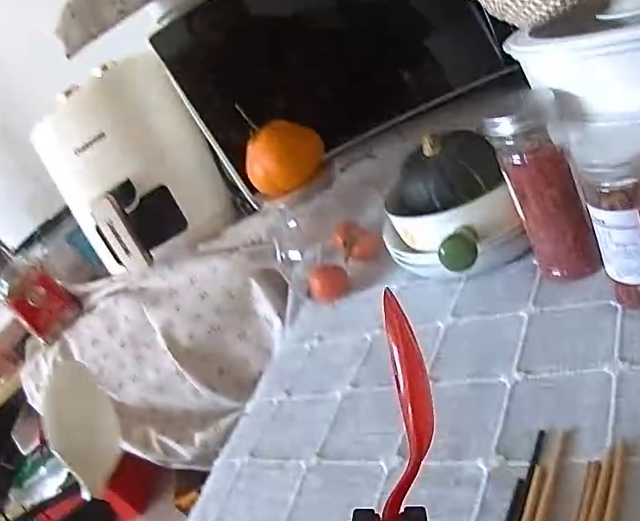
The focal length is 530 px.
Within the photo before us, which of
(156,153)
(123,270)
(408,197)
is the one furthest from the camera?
(123,270)

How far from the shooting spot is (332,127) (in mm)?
613

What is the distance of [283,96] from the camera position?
0.59 meters

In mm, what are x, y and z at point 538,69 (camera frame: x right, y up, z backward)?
(154, 151, -359)

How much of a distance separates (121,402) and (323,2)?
0.61 metres

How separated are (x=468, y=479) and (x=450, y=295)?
7.97 inches

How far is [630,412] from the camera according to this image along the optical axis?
0.26 meters

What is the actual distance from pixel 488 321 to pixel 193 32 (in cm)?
44.2

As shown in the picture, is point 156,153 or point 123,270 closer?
point 156,153

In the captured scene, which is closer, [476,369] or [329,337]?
[476,369]

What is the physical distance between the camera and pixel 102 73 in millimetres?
686

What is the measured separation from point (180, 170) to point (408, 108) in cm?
30.7

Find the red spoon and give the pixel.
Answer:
(411, 386)

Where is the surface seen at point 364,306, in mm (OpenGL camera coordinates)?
(44, -46, -526)

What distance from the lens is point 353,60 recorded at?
58.1 cm

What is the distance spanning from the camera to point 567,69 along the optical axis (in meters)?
0.33

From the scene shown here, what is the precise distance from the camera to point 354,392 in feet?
1.37

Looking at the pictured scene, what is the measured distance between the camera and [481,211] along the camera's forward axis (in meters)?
0.42
